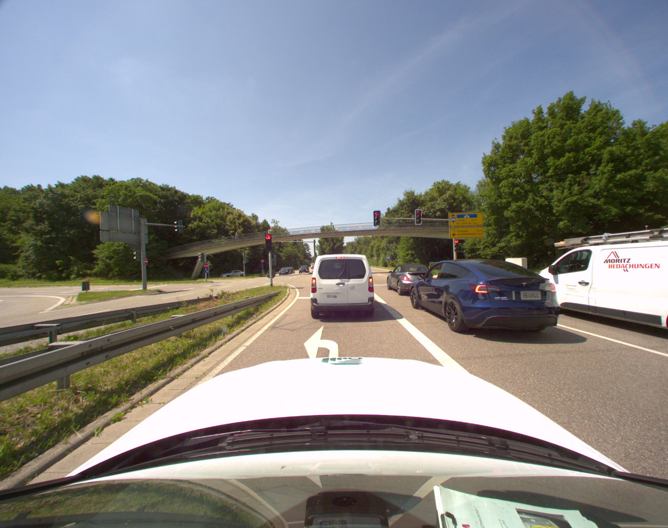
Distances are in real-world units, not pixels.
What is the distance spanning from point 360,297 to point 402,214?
3362cm

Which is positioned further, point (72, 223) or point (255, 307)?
point (72, 223)

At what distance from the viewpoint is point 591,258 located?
609 centimetres

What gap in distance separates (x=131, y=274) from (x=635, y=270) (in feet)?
189

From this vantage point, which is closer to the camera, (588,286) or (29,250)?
(588,286)

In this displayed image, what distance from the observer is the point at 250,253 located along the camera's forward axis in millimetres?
56917

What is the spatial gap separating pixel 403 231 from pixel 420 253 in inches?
355

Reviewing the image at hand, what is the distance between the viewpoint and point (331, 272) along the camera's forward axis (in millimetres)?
8362

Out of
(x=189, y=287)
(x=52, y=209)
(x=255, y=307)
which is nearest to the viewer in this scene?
(x=255, y=307)

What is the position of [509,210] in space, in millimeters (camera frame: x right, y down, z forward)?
(14713, -4440, 21575)

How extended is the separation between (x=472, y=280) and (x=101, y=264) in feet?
192

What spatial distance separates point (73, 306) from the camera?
540 inches

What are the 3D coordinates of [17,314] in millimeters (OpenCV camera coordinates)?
(-15095, 2402, 11730)

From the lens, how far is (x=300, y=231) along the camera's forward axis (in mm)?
39346

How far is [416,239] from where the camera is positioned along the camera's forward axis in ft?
135

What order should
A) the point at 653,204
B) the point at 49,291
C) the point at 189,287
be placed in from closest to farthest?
the point at 653,204 → the point at 189,287 → the point at 49,291

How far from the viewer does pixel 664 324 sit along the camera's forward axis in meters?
4.73

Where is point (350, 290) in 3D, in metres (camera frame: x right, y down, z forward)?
(0.31, 0.75, 6.70)

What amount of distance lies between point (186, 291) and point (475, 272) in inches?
775

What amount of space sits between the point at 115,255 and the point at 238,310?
49.4 metres

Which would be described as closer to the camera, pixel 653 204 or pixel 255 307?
pixel 255 307

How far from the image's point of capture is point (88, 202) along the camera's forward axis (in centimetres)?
4781

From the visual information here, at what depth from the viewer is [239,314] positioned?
6.88m
